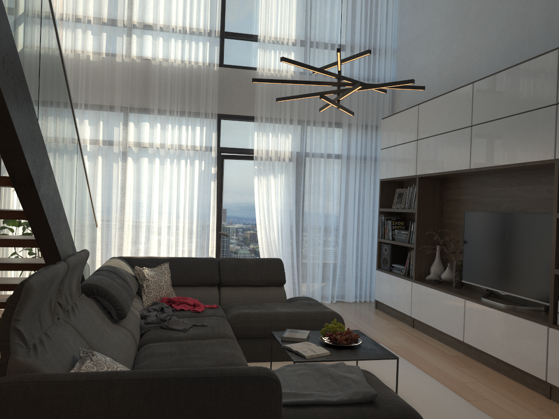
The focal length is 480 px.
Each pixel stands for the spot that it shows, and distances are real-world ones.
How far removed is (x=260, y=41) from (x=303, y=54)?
597mm

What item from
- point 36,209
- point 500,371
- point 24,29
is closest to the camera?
point 24,29

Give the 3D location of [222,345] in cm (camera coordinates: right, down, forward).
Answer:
(-35, 84, 300)

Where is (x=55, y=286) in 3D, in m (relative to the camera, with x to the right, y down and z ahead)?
(-1.05, 0.36, 2.27)

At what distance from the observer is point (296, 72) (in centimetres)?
638

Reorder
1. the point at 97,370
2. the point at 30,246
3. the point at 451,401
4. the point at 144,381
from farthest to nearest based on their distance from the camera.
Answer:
the point at 451,401 > the point at 30,246 > the point at 97,370 > the point at 144,381

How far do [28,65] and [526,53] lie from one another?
391cm

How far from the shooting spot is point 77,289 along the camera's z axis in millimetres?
2905

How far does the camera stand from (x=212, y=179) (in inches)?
244

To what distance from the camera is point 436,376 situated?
380 centimetres

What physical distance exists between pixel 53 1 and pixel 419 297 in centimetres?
545

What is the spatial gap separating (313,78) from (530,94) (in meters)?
3.26

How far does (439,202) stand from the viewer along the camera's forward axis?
17.7 ft

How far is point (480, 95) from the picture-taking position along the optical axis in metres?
4.27

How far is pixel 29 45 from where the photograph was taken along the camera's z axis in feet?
7.57

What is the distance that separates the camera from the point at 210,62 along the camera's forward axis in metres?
6.16

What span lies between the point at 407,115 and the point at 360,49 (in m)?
1.56

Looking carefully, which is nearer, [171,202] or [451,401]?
[451,401]

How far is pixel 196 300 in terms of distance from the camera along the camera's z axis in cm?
412

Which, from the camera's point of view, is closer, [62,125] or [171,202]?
[62,125]

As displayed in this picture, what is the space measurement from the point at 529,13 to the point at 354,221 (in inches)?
129

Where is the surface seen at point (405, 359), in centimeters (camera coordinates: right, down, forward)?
(110, 131, 422)

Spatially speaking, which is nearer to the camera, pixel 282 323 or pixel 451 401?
pixel 451 401
